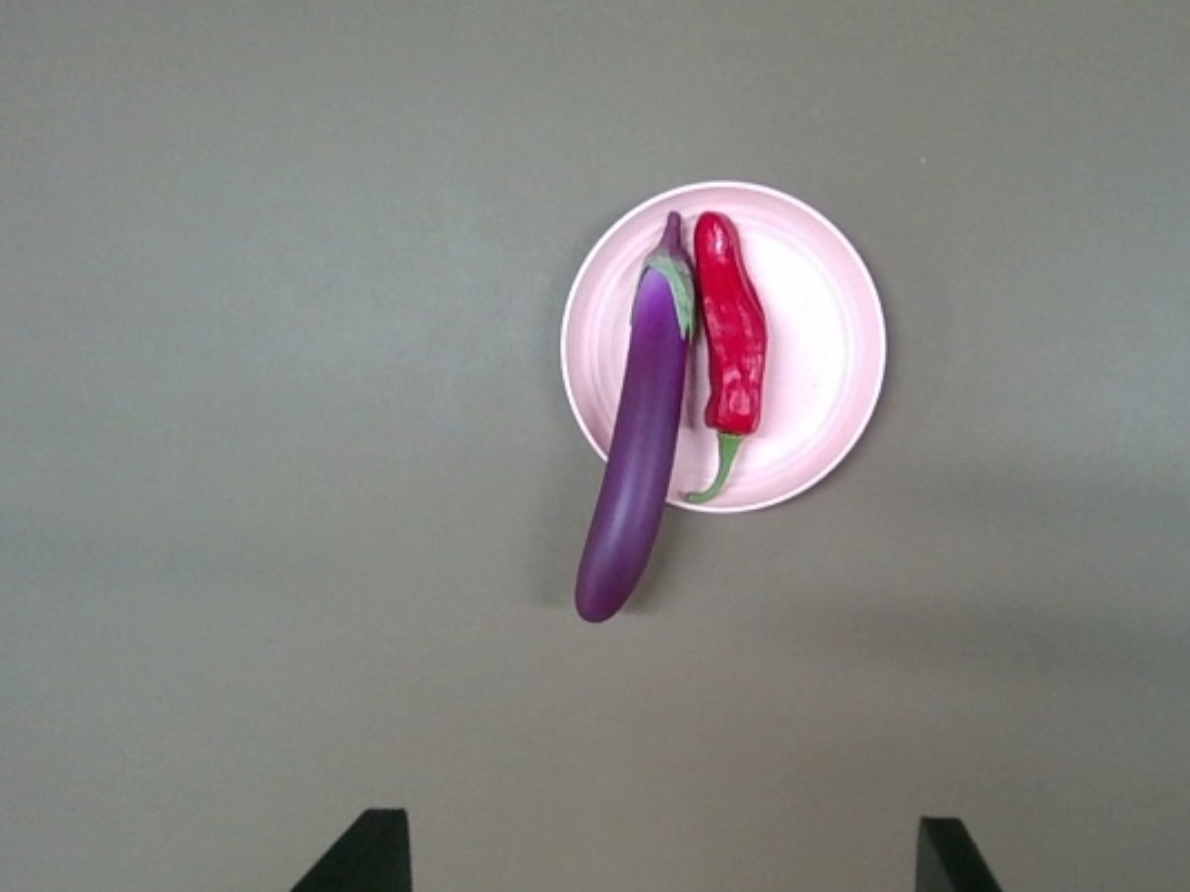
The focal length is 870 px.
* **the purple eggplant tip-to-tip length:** 23.6 cm.
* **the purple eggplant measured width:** 3.5 cm.
